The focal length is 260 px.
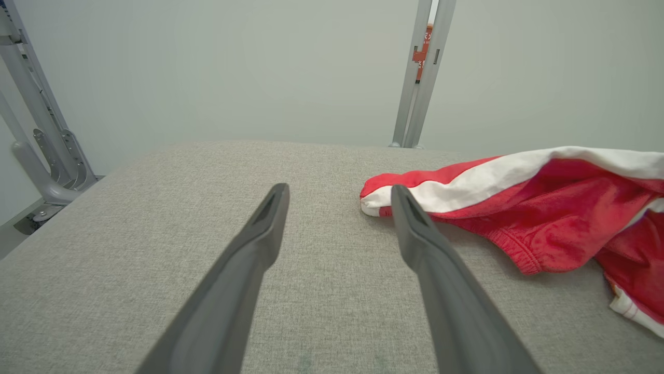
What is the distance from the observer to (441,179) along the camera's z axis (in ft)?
0.78

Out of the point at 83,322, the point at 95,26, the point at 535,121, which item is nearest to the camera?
the point at 83,322

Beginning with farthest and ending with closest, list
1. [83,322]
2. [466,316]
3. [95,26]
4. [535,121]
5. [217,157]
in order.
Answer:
[535,121] > [95,26] > [217,157] > [83,322] > [466,316]

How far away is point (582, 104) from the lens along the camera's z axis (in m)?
0.68

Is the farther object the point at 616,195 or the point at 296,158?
the point at 296,158

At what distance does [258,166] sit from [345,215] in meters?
0.16

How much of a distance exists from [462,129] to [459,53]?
20.9 centimetres

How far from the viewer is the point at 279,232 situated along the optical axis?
8.8cm

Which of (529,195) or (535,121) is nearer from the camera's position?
(529,195)

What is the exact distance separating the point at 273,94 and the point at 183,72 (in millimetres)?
235

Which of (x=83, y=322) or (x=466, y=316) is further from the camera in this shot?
(x=83, y=322)

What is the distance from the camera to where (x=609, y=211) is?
18.3cm

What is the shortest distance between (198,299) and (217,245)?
0.635 ft

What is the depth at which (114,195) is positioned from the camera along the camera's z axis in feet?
0.99

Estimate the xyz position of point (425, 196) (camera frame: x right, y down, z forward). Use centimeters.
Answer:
(8.5, 1.6, 23.0)

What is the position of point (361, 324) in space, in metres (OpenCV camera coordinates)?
(0.022, 0.106, 0.184)

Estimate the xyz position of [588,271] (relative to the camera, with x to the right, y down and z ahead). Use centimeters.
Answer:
(24.1, 8.6, 22.7)

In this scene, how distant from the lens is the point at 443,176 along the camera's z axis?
23.7 centimetres

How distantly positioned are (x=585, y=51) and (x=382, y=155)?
66.0 cm

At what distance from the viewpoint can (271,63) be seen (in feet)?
2.11

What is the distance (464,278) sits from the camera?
0.07 m

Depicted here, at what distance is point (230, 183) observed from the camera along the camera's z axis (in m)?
0.32

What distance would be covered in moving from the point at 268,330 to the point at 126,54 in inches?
30.78
